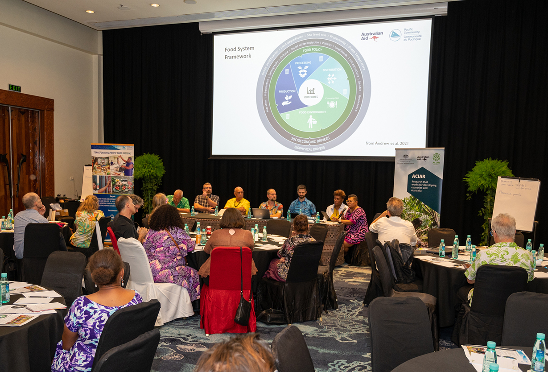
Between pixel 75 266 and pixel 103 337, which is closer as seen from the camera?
pixel 103 337

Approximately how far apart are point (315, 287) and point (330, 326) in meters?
0.45

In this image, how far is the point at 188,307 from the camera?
4.54 meters

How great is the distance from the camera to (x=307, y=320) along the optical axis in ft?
15.3

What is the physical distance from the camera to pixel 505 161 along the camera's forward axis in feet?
25.3

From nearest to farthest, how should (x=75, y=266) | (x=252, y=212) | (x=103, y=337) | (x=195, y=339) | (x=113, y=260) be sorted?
(x=103, y=337)
(x=113, y=260)
(x=75, y=266)
(x=195, y=339)
(x=252, y=212)

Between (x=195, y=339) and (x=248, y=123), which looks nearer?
(x=195, y=339)

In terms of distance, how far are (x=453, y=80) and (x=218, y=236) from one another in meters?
6.16

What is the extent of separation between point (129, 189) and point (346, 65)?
17.7 feet

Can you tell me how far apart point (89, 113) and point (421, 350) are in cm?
1080

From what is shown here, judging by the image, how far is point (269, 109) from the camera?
919 cm

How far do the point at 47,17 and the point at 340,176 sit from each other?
7.48 m

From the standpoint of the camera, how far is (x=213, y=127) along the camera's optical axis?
32.1 ft

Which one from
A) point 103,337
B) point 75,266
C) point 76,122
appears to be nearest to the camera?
point 103,337

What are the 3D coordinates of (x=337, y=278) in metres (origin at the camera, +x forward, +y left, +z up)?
(6.70, -1.03, -1.49)

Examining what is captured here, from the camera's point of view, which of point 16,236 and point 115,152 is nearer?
point 16,236

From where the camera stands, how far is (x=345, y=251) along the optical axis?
7734 mm

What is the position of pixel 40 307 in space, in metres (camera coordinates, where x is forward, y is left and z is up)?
(2.66, 1.50, -0.78)

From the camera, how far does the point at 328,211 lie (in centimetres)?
826

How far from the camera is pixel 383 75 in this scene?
329 inches

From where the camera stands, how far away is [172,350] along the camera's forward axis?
3809 mm

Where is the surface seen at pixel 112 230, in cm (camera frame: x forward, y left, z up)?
(496, 193, -53)

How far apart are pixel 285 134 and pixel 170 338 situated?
5.78 m
